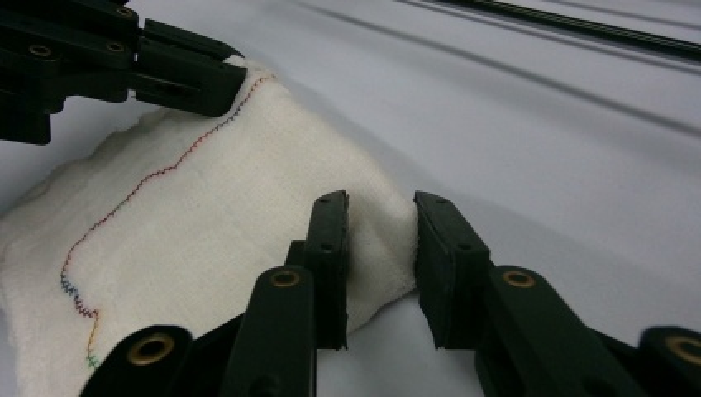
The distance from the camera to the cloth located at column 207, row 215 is 119mm.
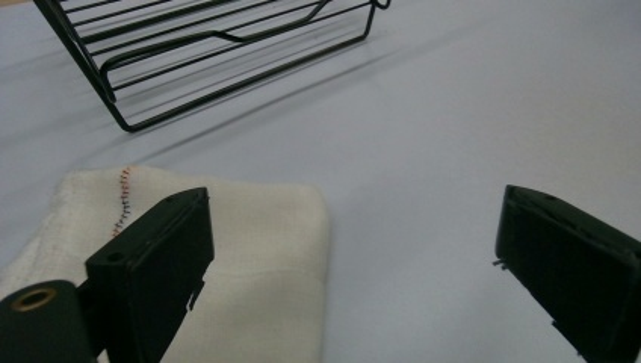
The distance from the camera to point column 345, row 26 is 286mm.
